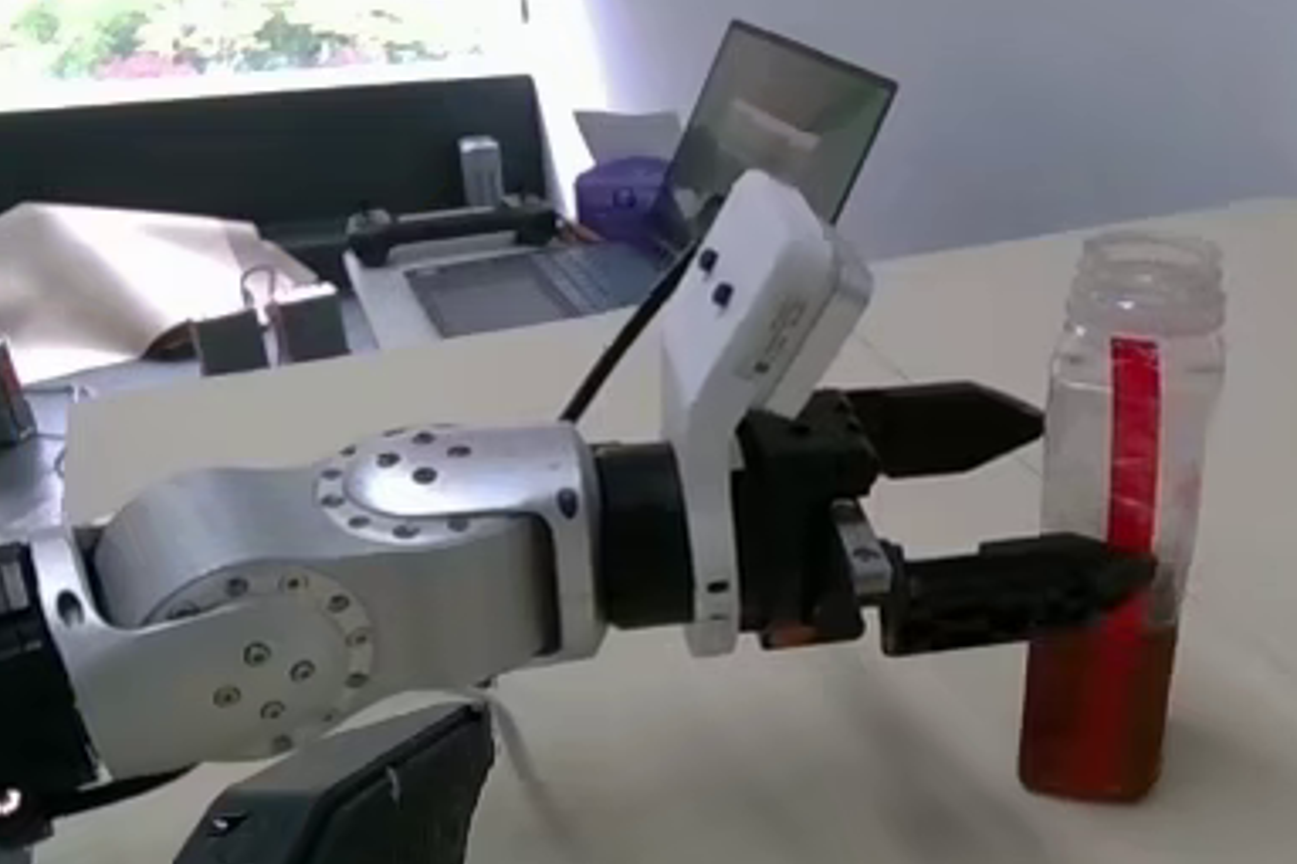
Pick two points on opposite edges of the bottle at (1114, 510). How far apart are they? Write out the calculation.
Real size ≈ 15.0 cm
Edges: (1069, 798), (1158, 239)
Apparent size = √((1158 - 1069)² + (798 - 239)²) = 566 px
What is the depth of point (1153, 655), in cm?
35.4
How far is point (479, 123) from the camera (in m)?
1.52
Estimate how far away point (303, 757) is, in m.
0.09
